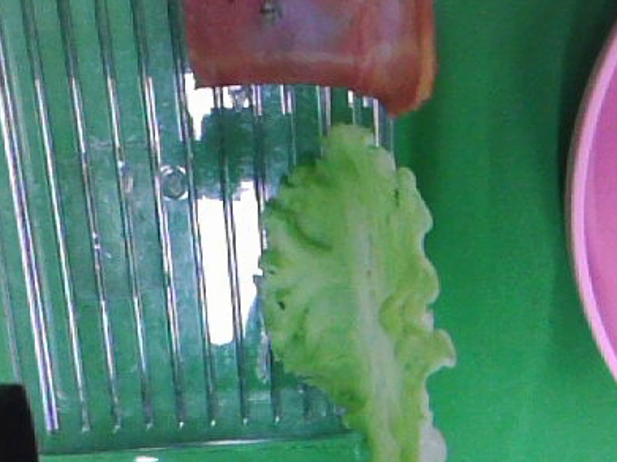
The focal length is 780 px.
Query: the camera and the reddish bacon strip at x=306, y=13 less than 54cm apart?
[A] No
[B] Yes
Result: B
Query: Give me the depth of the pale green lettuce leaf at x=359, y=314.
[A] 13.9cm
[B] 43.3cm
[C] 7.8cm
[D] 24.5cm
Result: D
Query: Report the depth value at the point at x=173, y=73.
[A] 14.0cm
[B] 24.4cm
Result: B
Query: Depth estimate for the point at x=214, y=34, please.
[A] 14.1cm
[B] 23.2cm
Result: B
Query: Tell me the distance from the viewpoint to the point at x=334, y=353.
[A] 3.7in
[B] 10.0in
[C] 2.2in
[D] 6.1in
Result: B
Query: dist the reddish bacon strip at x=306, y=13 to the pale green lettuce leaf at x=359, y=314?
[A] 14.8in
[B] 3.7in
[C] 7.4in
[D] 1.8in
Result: B
